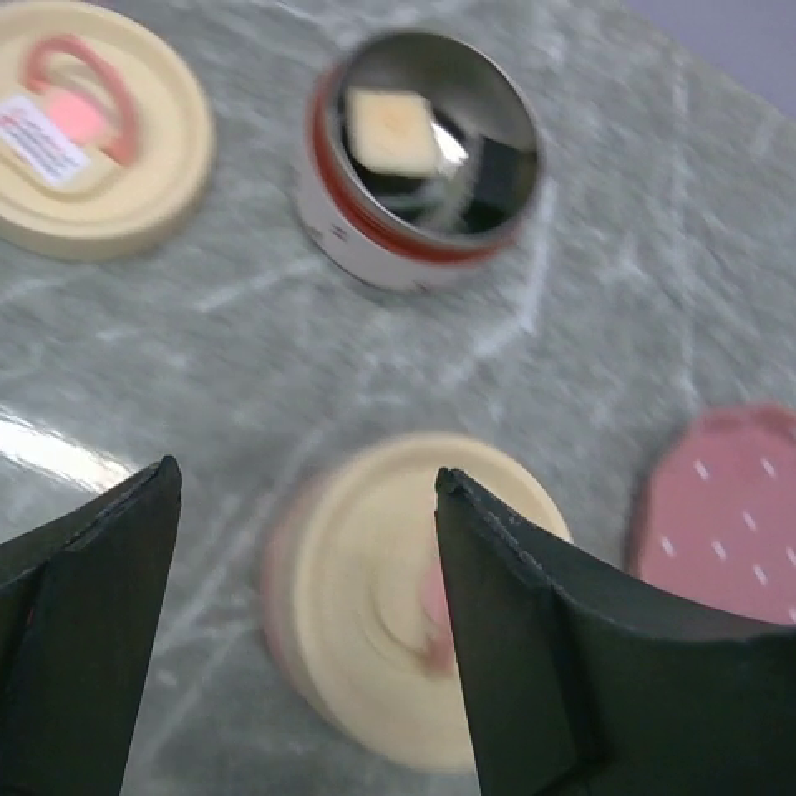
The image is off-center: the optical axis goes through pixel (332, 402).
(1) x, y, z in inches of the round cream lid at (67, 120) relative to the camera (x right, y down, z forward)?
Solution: (-4.4, -4.7, 10.6)
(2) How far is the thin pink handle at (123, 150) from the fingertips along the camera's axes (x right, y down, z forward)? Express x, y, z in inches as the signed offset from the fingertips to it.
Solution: (-3.3, -4.9, 5.0)
